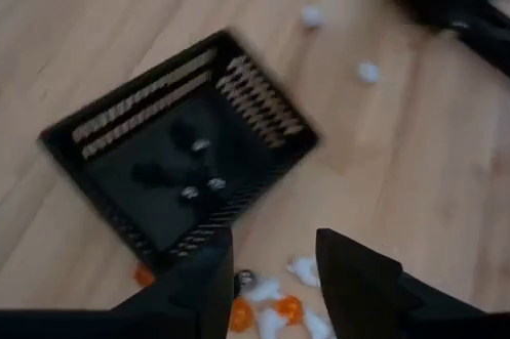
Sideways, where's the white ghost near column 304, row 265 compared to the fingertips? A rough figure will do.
right: 0.03 metres
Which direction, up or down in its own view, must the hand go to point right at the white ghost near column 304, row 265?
down
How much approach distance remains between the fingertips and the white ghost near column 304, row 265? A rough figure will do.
0.14 metres
